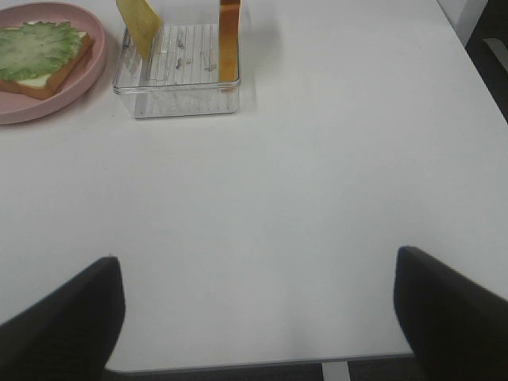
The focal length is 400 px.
### Left or right: where is the plate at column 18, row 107 relative to the jaws?
left

### Report the depth value at the plate. [centimeters] No need to be exact.
45

